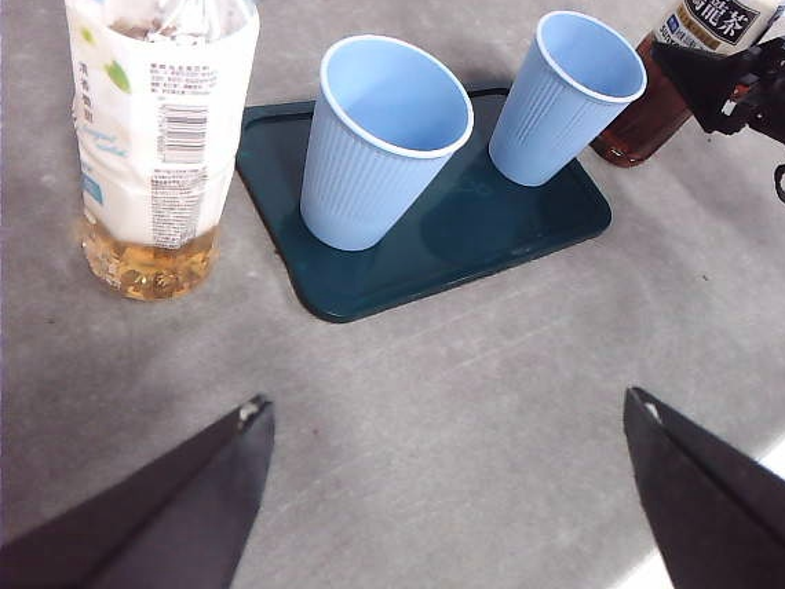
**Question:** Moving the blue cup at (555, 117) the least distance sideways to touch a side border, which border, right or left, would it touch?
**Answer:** right

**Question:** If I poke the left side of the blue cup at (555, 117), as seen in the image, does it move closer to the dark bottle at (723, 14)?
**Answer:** yes

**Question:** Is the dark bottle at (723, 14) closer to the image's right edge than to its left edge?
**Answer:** yes

